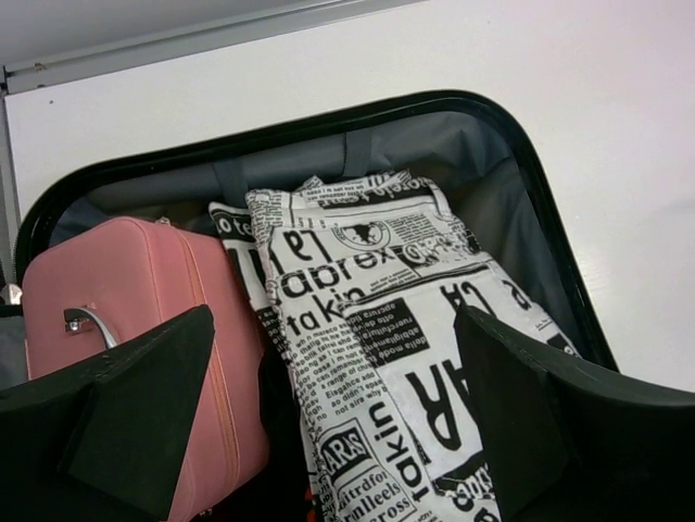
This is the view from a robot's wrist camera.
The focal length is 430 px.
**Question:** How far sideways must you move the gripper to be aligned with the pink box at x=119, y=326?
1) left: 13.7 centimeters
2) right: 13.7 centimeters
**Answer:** 1

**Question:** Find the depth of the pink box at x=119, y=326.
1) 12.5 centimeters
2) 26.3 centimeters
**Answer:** 2

